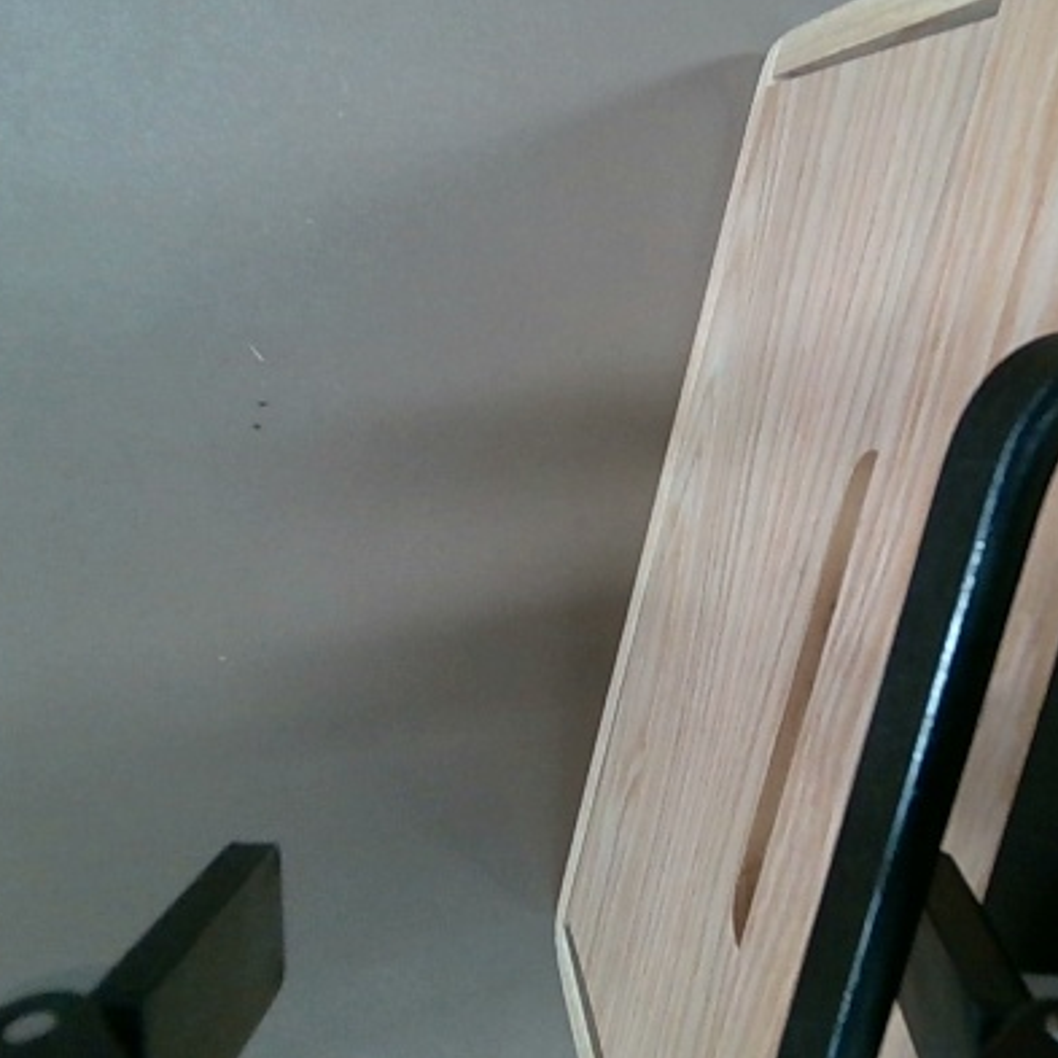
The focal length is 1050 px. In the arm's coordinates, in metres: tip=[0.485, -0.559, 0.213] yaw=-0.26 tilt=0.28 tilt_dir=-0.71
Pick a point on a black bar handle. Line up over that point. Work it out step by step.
Black bar handle: at (932, 706)
Going straight down, the gripper lands at: (464, 464)
Gap right in the image ≈ 0.031 m
Gap up in the image ≈ 0.039 m (measured parallel to the ground, though from here the point appears below the landing spot)
Image right, in the arm's axes = (cos(yaw), sin(yaw)) = (cos(-0.26), sin(-0.26)) = (0.966, -0.257)
Image up, in the arm's axes = (-sin(yaw), cos(yaw)) = (0.257, 0.966)
Move = gap right * image right + gap up * image up = 0.031 * (0.966, -0.257) + 0.039 * (0.257, 0.966) = (0.040, 0.030) m
Target = tip + move = (0.485, -0.559) + (0.040, 0.030) = (0.525, -0.529) m
Length of the move = sqrt(0.040^2 + 0.030^2) = 0.050 m
Lined up before moving (within 0.02 m)? 0.050 >= 0.02, so no
